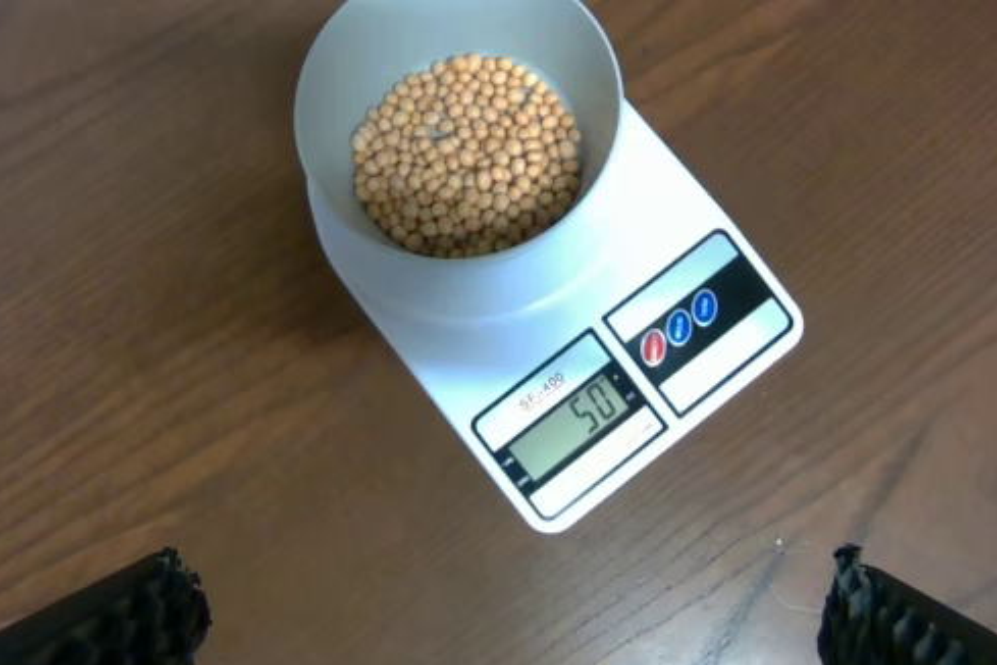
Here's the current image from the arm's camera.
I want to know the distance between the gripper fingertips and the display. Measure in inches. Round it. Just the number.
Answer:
8
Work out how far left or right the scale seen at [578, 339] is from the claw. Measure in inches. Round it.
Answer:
right by 1
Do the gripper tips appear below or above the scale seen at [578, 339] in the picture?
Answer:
below
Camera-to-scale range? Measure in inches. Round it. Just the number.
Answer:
11
